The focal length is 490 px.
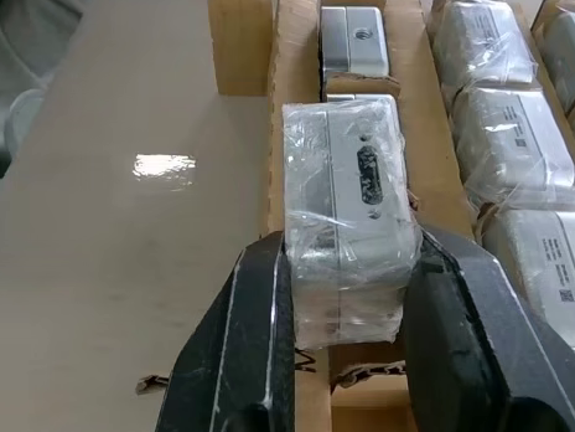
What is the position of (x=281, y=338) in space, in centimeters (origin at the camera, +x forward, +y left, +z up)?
(6.8, 0.1, -1.7)

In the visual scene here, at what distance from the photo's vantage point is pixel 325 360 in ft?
0.361

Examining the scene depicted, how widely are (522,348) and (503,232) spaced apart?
80mm

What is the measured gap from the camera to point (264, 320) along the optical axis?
2.73 inches

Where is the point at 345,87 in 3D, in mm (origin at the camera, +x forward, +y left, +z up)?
(165, -20, 44)

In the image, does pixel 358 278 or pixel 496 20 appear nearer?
pixel 358 278

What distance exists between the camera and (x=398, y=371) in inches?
4.02

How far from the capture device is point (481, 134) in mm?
152

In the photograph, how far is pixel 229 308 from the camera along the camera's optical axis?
0.236 ft

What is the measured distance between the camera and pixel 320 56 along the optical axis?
18.0 cm

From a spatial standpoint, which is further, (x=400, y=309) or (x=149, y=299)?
(x=149, y=299)

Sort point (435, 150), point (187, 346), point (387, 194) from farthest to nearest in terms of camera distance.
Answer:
point (435, 150) → point (387, 194) → point (187, 346)

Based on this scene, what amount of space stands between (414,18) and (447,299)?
0.161 metres

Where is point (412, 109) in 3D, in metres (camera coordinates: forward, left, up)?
(0.173, -0.045, 0.038)

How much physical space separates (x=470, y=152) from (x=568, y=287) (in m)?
0.052

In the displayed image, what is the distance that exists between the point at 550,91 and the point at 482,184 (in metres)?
0.070

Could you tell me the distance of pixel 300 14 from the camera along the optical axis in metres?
0.195

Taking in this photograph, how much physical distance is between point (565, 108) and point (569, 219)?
63 mm

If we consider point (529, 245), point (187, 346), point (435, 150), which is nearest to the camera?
point (187, 346)

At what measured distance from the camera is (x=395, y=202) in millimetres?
91

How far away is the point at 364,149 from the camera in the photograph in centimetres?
10.0

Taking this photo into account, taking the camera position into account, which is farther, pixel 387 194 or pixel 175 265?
pixel 175 265

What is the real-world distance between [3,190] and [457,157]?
0.168 metres
